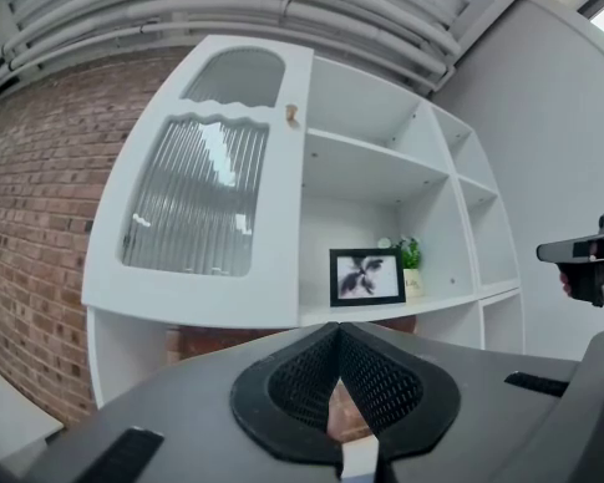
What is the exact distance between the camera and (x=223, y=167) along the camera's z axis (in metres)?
0.260

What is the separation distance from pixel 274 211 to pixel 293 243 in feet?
0.164

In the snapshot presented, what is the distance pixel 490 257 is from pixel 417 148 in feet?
1.513

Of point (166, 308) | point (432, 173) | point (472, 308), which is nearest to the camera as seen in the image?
point (166, 308)

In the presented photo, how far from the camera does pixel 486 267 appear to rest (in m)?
0.472

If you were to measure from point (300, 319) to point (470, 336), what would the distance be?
16.39 inches

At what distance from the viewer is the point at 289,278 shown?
232mm

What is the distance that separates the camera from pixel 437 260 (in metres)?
0.421

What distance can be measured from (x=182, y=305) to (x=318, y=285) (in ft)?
1.102

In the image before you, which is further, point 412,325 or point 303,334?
point 412,325

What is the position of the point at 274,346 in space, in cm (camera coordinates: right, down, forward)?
(-1.4, 4.9, 8.3)

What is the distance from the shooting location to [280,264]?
23.5 cm

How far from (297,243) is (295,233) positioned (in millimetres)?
13

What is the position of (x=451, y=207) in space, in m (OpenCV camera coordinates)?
(0.374, -0.084, 0.380)

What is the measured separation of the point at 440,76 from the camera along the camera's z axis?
74.1 centimetres

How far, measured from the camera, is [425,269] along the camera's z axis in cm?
46.4

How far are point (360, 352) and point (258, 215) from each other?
0.660 feet

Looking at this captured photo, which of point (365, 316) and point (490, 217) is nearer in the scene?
point (365, 316)

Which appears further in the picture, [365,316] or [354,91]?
[354,91]

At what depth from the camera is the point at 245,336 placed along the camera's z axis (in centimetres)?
49.8

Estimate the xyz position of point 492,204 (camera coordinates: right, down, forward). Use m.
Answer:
(0.660, -0.123, 0.451)

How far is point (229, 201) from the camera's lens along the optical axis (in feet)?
0.820

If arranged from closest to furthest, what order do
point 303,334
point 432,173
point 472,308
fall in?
point 303,334 < point 472,308 < point 432,173
